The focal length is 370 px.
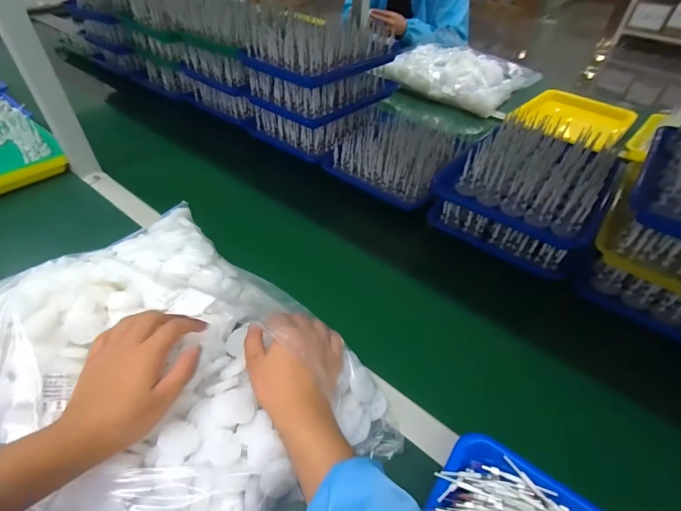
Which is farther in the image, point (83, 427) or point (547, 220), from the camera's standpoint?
point (547, 220)

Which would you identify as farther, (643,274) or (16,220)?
(16,220)

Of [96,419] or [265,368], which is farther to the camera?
[265,368]

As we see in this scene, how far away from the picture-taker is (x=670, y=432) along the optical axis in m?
0.682

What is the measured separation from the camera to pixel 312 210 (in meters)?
0.835

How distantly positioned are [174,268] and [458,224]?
0.473 metres

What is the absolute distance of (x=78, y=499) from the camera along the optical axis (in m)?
0.334

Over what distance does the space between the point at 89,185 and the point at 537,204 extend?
82.3cm

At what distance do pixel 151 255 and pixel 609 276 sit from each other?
679 millimetres

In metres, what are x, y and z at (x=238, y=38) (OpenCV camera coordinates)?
(-0.227, -0.481, 0.826)

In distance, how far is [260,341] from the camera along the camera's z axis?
0.432m

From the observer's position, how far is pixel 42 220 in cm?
70.5

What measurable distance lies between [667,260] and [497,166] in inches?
10.13

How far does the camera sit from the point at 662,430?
0.696m

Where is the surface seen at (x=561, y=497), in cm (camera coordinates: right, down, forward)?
(21.6, 23.7, 36.3)

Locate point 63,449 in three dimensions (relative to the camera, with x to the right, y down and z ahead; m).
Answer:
(-0.221, 0.155, 0.296)

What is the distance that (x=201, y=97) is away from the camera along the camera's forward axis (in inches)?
39.41

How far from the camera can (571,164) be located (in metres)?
0.606

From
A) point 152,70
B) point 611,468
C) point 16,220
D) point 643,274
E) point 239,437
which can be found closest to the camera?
point 239,437

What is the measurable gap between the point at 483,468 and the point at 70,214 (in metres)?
0.794

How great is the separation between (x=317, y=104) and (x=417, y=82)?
1.618 ft

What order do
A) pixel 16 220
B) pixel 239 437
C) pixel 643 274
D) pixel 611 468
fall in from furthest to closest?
pixel 611 468 > pixel 16 220 > pixel 643 274 > pixel 239 437

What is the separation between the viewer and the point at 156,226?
1.838ft
